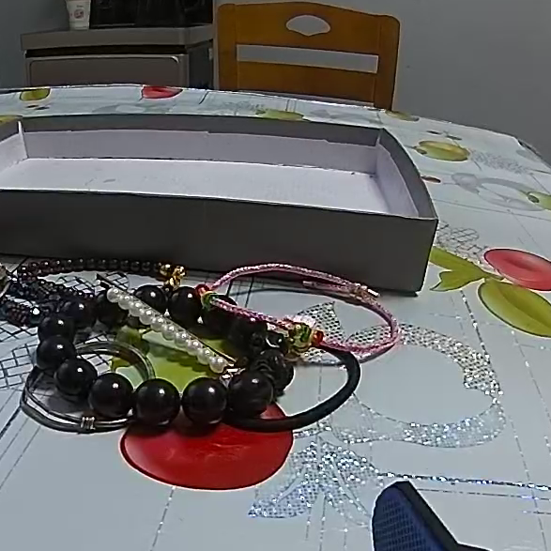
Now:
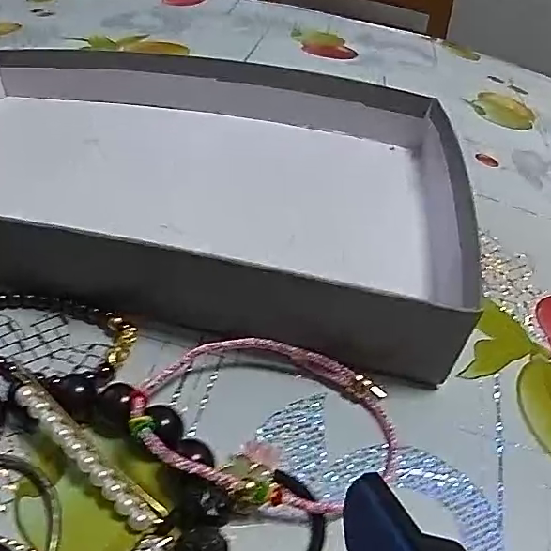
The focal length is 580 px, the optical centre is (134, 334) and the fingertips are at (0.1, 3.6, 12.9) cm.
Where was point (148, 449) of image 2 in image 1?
[219, 315]
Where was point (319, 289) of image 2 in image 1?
[316, 217]
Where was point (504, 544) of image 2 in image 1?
[495, 374]
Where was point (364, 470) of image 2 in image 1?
[376, 336]
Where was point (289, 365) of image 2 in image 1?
[301, 287]
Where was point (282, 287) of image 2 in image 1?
[286, 221]
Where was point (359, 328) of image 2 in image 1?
[349, 247]
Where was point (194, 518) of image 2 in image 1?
[263, 351]
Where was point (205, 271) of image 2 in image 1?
[227, 217]
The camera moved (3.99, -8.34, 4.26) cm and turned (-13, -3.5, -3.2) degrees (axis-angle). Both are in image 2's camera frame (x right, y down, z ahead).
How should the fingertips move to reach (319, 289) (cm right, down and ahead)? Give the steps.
Match in image 1: (316, 217)
Lens distortion: small
With the camera's turn undone = (316, 217) rotated by (13, 3.5, 3.2) degrees = (382, 79)
Shift in y = 79 - 289 = -210 px
Pixels from centre = 79 - 334 = -255 px
Depth = (focal length * move down - pixels from centre * move ahead) / shift = (580 * (-8.34) - (-255) * 4.26) / (-210) = (-4837.2 - (-1086.3)) / (-210) = -3750.9 / (-210) = 17.9 cm
Right of the camera ≈ 5.9 cm
Down from the camera ≈ -1.5 cm
Offset = (right, down, depth) - fingertips = (5.9, -1.5, 17.9) - (0.1, 3.6, 12.9) = (5.8, -5.1, 5.0) cm
Between the fingers? no
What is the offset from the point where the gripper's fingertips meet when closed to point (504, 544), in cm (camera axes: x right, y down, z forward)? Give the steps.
Match in image 1: (495, 374)
Lens distortion: too large to triangulate
Depth ≈ 14.1 cm
Right of the camera ≈ 11.2 cm
Down from the camera ≈ 6.4 cm
Offset = (right, down, depth) - fingertips = (11.2, 6.4, 14.1) - (0.1, 3.6, 12.9) = (11.1, 2.8, 1.2) cm
Between the fingers? no
